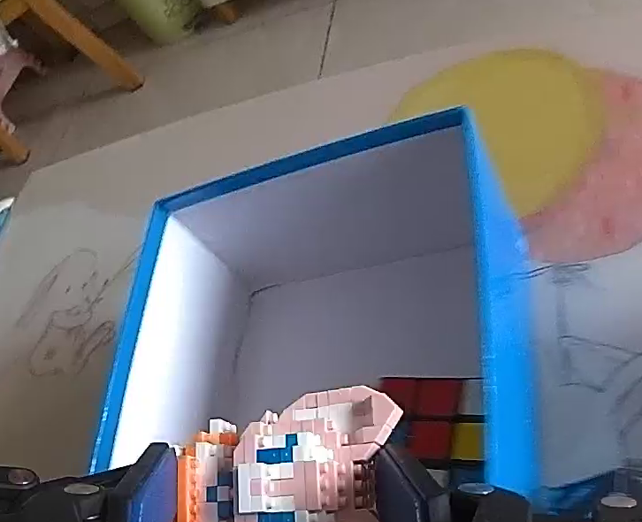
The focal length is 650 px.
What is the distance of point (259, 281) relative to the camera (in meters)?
0.38

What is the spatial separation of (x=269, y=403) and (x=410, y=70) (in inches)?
9.73

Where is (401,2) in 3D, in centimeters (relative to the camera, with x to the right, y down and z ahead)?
(17.0, -52.9, 127.1)

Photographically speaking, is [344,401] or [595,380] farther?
[595,380]

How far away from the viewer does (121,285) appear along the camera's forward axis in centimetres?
45.8

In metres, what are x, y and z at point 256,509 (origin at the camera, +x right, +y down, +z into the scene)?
(-0.013, 0.049, 0.124)

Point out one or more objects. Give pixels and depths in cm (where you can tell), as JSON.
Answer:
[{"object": "blue box", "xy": [501, 308]}, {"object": "colour puzzle cube", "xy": [439, 418], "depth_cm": 23.8}]

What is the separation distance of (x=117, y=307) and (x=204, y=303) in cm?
13.4

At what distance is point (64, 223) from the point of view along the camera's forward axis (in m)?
0.55

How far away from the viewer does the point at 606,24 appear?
0.38 meters

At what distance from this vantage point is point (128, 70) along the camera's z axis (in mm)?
1571

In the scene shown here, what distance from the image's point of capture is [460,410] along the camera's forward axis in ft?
0.78

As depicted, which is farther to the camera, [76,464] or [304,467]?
[76,464]

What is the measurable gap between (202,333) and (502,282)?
0.16m

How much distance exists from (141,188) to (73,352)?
14.5cm

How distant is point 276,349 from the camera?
0.36m

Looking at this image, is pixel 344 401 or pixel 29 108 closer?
pixel 344 401

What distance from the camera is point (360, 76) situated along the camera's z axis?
463 millimetres
